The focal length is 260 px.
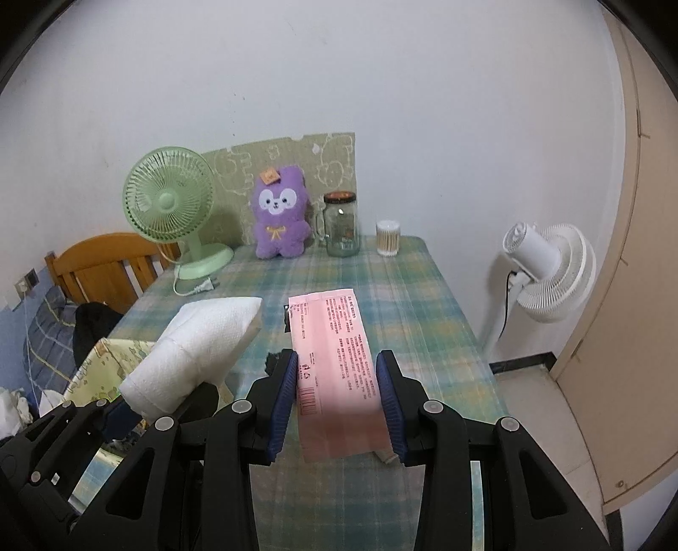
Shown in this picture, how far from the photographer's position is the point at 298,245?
1.991 feet

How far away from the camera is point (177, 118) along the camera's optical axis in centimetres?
48.7

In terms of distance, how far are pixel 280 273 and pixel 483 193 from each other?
0.583 metres

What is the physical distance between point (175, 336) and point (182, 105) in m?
0.716

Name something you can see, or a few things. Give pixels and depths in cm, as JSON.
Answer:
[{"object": "pink flat packet", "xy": [334, 356], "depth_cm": 12.2}, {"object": "white floor fan", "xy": [546, 271], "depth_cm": 50.7}]

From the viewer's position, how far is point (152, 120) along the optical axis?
47.5cm

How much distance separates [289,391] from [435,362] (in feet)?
0.932

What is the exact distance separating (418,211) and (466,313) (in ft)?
1.375

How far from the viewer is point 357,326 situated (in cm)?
13.4

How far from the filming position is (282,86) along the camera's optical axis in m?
0.470

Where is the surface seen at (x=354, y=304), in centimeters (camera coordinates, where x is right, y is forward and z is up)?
(1.0, 14.4, -0.7)

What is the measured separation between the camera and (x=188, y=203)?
456mm

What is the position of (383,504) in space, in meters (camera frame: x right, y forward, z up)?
(0.045, 0.186, -0.203)

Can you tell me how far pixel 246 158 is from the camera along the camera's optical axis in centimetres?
57.5

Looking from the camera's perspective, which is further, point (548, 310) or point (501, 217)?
point (501, 217)

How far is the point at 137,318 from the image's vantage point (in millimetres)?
448

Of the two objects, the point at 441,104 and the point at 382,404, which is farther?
the point at 441,104

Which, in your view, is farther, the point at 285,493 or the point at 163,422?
the point at 285,493
